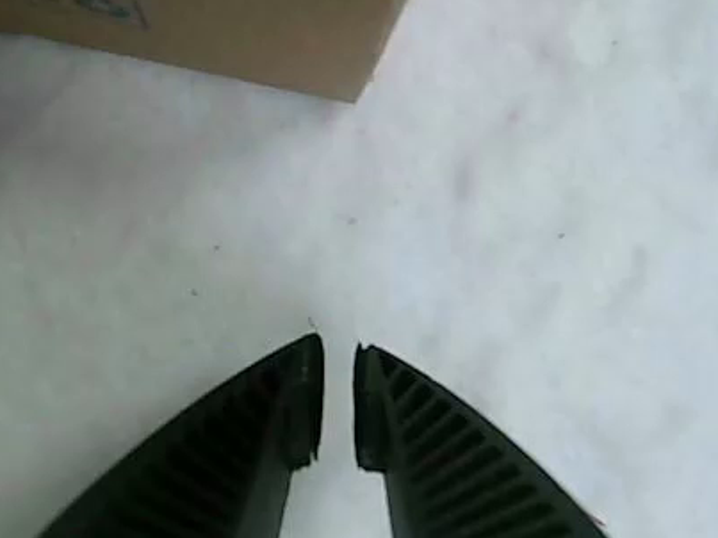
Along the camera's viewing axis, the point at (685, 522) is 16.0 cm out.
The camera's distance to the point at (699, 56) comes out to 17.0 cm.
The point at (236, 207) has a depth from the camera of 15.8 cm.
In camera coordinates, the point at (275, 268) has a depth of 15.8 cm.
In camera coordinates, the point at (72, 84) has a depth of 15.8 cm.
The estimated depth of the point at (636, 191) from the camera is 16.6 cm.
